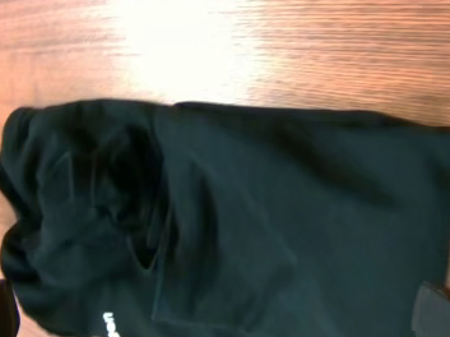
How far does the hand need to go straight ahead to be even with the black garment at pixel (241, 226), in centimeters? 14.7
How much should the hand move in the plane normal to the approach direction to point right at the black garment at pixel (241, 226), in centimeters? 1.0 right, 8.1 down
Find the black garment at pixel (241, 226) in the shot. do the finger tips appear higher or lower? lower
